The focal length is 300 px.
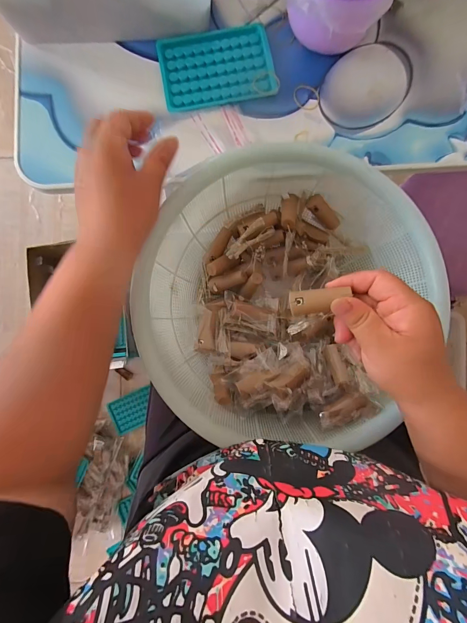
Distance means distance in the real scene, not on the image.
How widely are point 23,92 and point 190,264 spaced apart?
296 mm

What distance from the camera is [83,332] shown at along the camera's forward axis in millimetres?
242

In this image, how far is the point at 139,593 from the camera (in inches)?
6.49

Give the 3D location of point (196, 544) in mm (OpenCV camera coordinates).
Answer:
(-23, 143, 186)

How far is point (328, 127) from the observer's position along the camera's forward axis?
366mm

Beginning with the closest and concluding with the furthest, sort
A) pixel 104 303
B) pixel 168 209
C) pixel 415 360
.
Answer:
pixel 415 360 < pixel 104 303 < pixel 168 209

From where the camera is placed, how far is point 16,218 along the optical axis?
0.944 meters

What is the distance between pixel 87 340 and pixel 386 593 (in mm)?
255

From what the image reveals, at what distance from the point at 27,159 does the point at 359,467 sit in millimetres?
487

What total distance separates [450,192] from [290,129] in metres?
0.476

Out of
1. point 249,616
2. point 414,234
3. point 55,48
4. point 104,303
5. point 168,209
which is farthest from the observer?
point 55,48

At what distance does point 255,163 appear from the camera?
1.110 feet

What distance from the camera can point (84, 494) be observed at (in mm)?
717

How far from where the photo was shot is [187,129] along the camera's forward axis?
365mm

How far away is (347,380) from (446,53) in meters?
0.414

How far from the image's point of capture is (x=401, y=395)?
0.756 feet

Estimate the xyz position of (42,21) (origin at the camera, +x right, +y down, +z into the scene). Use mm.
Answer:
(-225, -341, 356)

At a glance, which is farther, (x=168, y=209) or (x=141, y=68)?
(x=141, y=68)

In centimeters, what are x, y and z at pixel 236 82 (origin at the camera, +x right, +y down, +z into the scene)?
(0.4, -27.9, 36.9)

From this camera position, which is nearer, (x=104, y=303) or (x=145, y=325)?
(x=104, y=303)

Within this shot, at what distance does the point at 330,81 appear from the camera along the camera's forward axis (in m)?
0.369

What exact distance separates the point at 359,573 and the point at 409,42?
53.9cm

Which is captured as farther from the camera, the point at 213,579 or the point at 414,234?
the point at 414,234
